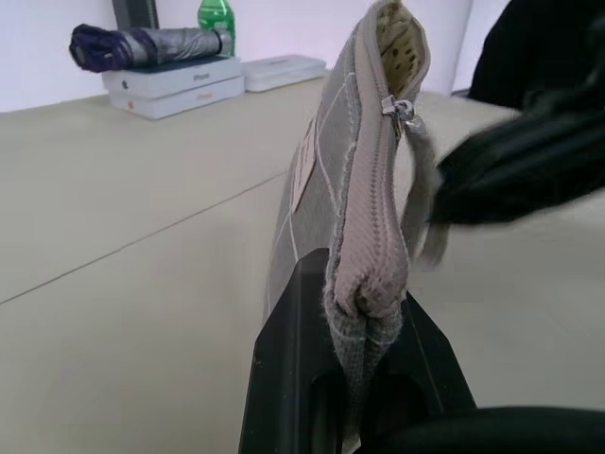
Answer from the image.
What's the distance to the grid pouch @ x=350, y=189 from the camera position?
About 0.076 m.
How far apart are pixel x=179, y=51 and the grid pouch @ x=350, y=189 in real space, point to point?
About 0.523 m.
What's the z-distance of pixel x=251, y=178 from the camera?
About 0.339 m.
Tell me the distance from the viewpoint to pixel x=386, y=177.
About 0.077 m.
Compare pixel x=227, y=15 with pixel x=381, y=359: which one is closer to the camera?
Pixel x=381, y=359.
From the camera, how far is pixel x=506, y=38?
About 0.788 m.
Give me the range from the camera to pixel x=485, y=45.
About 0.824 m.
